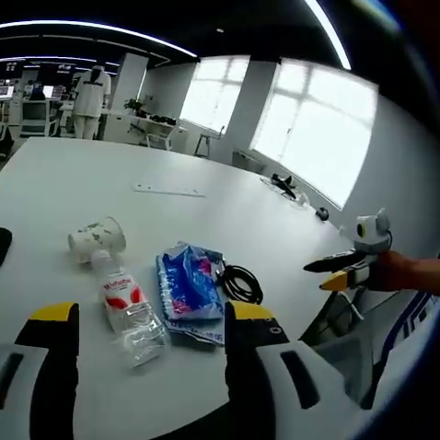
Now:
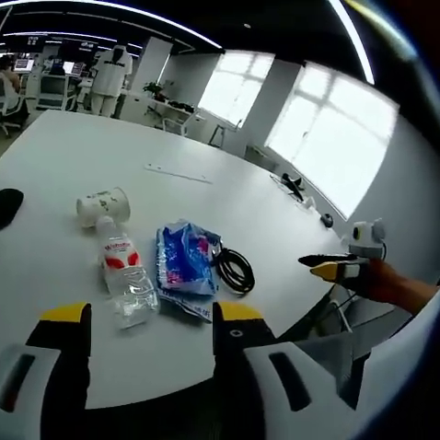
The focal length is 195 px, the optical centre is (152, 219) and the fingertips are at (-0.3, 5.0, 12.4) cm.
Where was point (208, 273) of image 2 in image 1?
[215, 296]
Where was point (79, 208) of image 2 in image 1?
[71, 243]
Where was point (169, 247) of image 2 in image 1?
[171, 273]
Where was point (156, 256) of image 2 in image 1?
[159, 286]
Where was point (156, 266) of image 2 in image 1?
[161, 297]
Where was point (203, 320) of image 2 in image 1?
[216, 345]
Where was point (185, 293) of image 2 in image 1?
[194, 320]
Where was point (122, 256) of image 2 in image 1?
[124, 295]
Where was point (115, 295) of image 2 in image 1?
[121, 334]
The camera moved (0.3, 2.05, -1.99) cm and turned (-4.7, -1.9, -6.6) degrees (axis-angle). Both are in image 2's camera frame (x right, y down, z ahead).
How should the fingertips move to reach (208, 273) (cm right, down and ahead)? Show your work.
Same point in image 1: (215, 296)
Lens distortion: too large to triangulate
Estimated depth: about 33.9 cm
Right of the camera: about 10.3 cm
Down from the camera: about 10.0 cm
From the fingertips = (right, down, depth) - fingertips = (10.3, 10.0, 33.9) - (-0.3, 5.0, 12.4) = (10.6, 5.0, 21.5) cm
Is that point where the fingertips would close? no
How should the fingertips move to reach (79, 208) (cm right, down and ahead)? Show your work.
Same point in image 1: (71, 243)
Lens distortion: too large to triangulate
Estimated depth: about 32.5 cm
Right of the camera: about -12.9 cm
Down from the camera: about -2.0 cm
From the fingertips = (right, down, depth) - fingertips = (-12.9, -2.0, 32.5) - (-0.3, 5.0, 12.4) = (-12.6, -7.0, 20.1) cm
Is that point where the fingertips would close? no
